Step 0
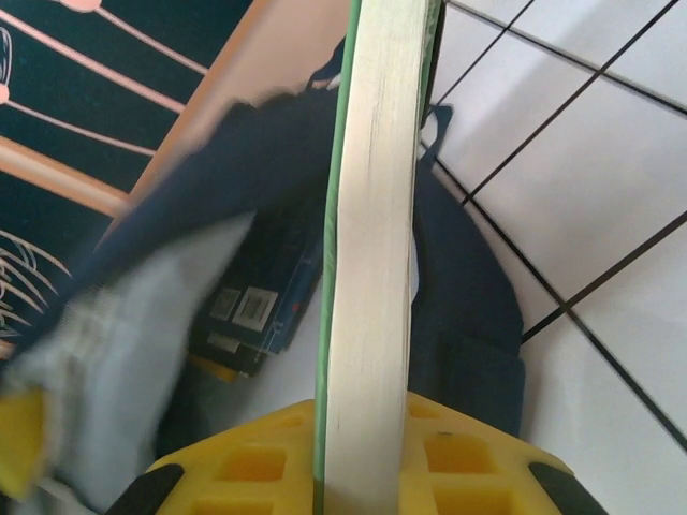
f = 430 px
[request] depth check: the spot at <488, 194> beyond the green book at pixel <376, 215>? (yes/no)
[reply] Yes
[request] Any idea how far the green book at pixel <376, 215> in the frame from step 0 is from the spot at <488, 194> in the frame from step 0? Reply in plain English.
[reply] The straight-line distance between the green book at pixel <376, 215> in the frame from step 0 and the spot at <488, 194> in the frame from step 0 is 225 millimetres.
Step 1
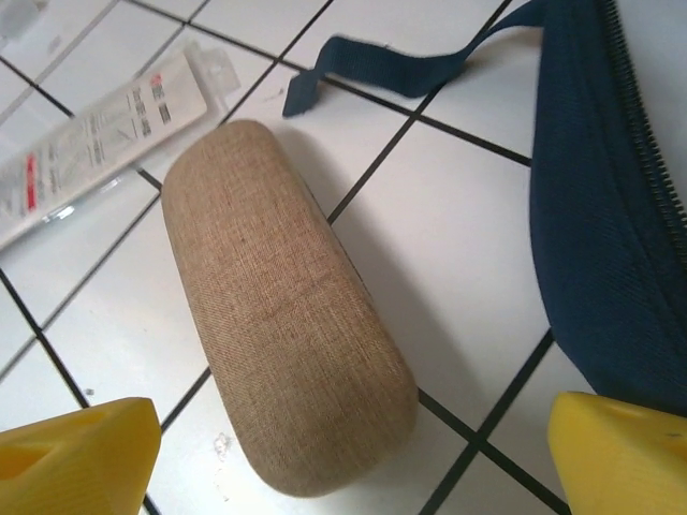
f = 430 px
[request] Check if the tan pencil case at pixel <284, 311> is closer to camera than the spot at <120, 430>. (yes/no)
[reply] No
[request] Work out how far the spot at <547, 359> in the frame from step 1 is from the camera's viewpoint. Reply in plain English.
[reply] Measured from the camera, the spot at <547, 359> in the frame from step 1 is 140 millimetres away.
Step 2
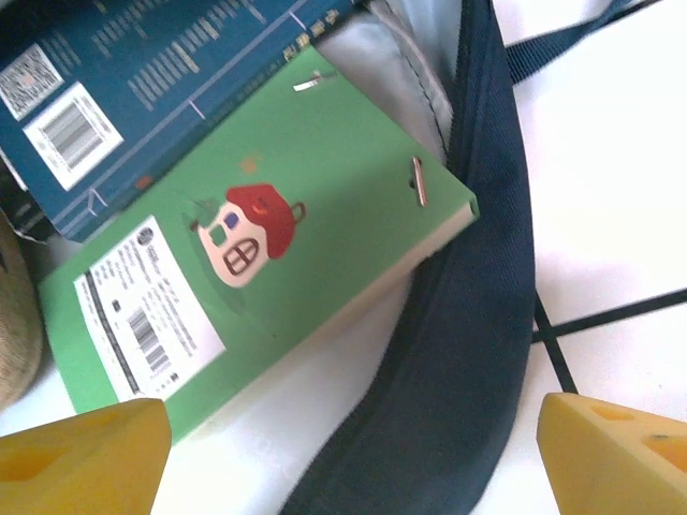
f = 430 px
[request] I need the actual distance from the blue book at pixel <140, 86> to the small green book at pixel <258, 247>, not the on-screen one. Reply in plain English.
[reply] Measured point to point, the blue book at pixel <140, 86> and the small green book at pixel <258, 247> are 82 millimetres apart.
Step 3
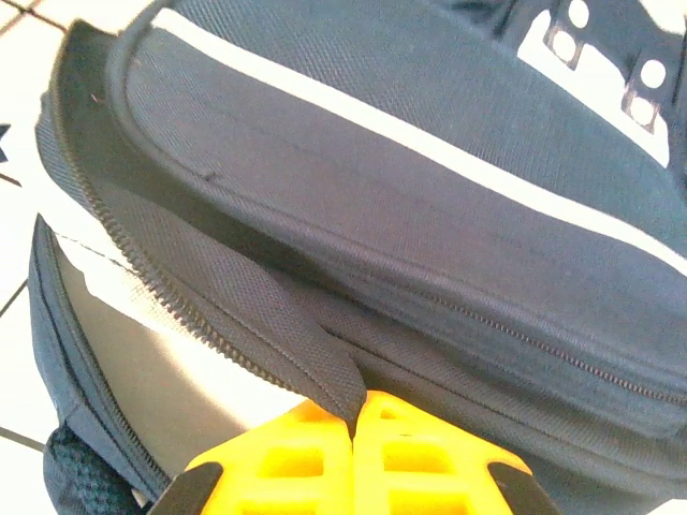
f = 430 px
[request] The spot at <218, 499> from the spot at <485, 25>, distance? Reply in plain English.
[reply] distance from the spot at <218, 499> to the spot at <485, 25> is roughly 241 millimetres
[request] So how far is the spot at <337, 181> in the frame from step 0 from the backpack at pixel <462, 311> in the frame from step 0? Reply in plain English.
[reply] The distance of the spot at <337, 181> in the frame from step 0 from the backpack at pixel <462, 311> in the frame from step 0 is about 187 millimetres.
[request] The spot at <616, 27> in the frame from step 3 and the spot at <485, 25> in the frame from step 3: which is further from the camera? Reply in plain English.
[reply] Given the spot at <616, 27> in the frame from step 3 and the spot at <485, 25> in the frame from step 3, the farther one from the lens is the spot at <616, 27> in the frame from step 3.
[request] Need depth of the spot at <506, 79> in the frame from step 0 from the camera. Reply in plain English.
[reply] From the lens, the spot at <506, 79> in the frame from step 0 is about 295 millimetres away.
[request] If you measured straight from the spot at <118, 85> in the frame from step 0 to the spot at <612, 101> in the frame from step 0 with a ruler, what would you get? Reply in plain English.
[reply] Straight-line distance, the spot at <118, 85> in the frame from step 0 to the spot at <612, 101> in the frame from step 0: 493 millimetres.
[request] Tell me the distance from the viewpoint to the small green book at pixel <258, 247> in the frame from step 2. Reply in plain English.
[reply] The range from the camera to the small green book at pixel <258, 247> in the frame from step 2 is 140 millimetres.
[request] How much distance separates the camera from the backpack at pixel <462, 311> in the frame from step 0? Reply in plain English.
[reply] The camera sees the backpack at pixel <462, 311> in the frame from step 0 at a depth of 236 millimetres.
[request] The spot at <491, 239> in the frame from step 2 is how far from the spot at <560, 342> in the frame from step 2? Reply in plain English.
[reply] The Euclidean distance from the spot at <560, 342> in the frame from step 2 to the spot at <491, 239> in the frame from step 2 measures 39 millimetres.
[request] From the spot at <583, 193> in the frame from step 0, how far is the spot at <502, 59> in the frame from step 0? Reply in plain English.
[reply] The 3D distance between the spot at <583, 193> in the frame from step 0 and the spot at <502, 59> in the frame from step 0 comes to 138 millimetres.
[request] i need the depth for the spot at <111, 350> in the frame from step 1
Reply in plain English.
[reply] The distance between the camera and the spot at <111, 350> in the frame from step 1 comes out to 202 millimetres.
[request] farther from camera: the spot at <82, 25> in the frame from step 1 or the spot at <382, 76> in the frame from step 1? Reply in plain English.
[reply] For the spot at <82, 25> in the frame from step 1 versus the spot at <382, 76> in the frame from step 1, the deeper object is the spot at <82, 25> in the frame from step 1.
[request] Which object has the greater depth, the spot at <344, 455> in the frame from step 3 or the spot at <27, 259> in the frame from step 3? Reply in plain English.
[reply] Between the spot at <344, 455> in the frame from step 3 and the spot at <27, 259> in the frame from step 3, the object deeper in the scene is the spot at <27, 259> in the frame from step 3.
